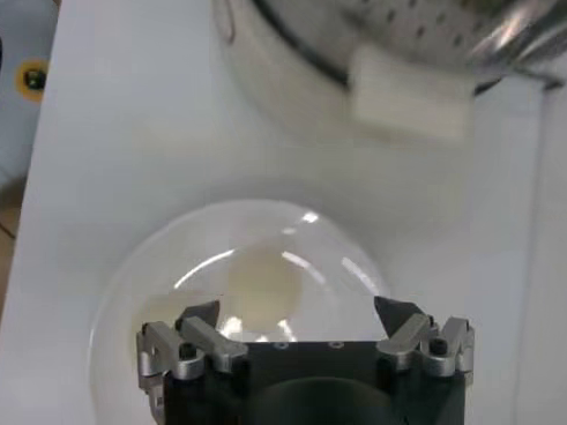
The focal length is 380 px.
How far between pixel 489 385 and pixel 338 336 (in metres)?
0.221

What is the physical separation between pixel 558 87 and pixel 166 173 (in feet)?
1.726

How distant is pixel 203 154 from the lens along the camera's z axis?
40.0cm

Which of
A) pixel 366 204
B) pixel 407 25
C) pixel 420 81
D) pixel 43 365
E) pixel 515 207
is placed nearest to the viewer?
pixel 407 25

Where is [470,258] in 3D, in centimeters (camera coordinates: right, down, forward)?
(23.4, 5.7, 47.4)

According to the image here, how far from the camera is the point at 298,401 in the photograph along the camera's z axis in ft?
0.425

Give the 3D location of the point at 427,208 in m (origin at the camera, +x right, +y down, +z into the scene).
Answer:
(0.175, -0.005, 0.462)

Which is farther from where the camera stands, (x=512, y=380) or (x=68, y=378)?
(x=512, y=380)

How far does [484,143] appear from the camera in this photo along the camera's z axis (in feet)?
1.594

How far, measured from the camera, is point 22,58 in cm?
82.0

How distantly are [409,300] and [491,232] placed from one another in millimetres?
144

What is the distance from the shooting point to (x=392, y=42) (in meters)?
0.230

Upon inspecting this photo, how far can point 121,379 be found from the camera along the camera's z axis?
0.357 m

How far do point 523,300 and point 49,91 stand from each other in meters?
0.601

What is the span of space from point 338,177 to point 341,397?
32.5 centimetres

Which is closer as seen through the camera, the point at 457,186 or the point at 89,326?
the point at 89,326

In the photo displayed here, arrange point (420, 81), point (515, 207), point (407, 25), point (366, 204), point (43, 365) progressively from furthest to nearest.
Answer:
point (515, 207)
point (366, 204)
point (43, 365)
point (420, 81)
point (407, 25)

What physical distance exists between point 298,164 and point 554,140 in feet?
1.149

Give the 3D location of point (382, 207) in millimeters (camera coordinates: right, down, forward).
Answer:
(117, -6, 447)

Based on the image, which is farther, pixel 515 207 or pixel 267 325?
pixel 515 207

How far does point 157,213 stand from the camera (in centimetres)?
38.6

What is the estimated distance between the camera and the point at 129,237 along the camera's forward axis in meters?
0.378

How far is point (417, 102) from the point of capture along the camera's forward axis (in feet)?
0.795
